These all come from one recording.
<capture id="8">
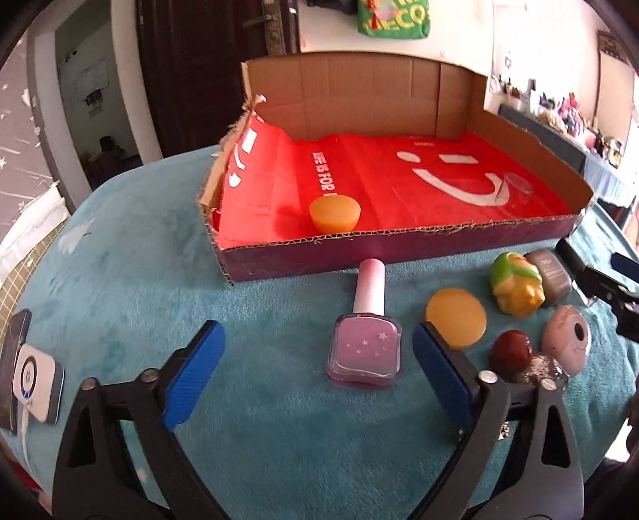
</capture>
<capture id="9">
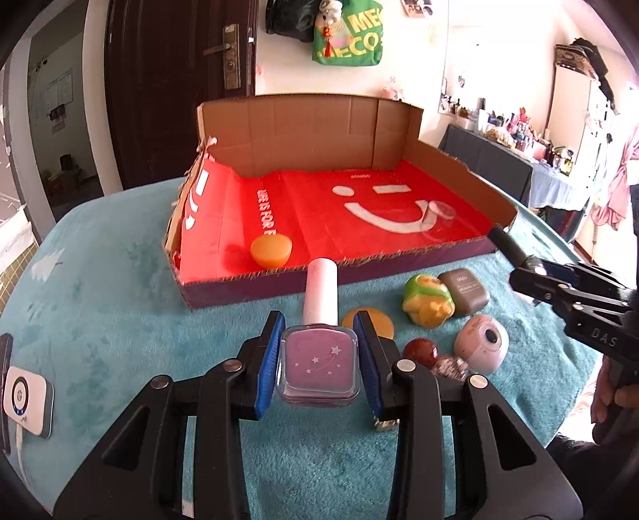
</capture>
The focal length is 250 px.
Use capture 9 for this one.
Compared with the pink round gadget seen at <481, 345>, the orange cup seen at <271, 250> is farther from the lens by 7 cm.
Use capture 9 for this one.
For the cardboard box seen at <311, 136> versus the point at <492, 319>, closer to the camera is the point at <492, 319>.
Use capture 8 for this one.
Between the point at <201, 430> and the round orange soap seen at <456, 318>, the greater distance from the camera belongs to the round orange soap seen at <456, 318>.
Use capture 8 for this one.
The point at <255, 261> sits 14 cm from the camera.
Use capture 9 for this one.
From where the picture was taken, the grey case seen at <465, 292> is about 19 cm away.
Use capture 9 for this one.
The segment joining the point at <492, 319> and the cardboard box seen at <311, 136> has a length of 35 cm.
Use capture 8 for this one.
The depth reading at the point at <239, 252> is 13 cm.
